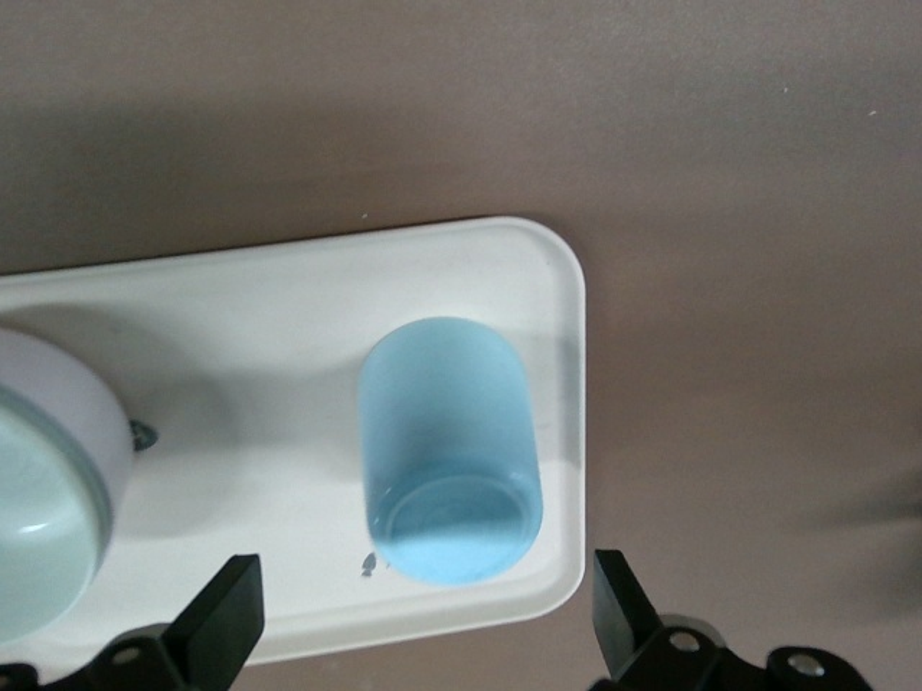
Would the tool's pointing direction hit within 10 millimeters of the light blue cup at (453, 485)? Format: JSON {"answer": false}
